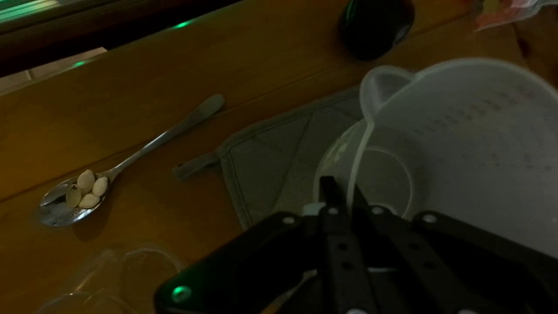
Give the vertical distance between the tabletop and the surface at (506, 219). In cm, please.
About 11.0 cm.
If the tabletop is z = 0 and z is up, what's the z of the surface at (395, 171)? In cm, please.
About 4.0 cm.
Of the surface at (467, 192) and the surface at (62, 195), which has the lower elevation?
The surface at (62, 195).
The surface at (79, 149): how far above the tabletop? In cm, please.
About 0.0 cm.
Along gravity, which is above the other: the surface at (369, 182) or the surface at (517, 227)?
The surface at (517, 227).
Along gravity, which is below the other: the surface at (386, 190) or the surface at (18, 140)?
The surface at (18, 140).
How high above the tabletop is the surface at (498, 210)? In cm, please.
About 10.5 cm.
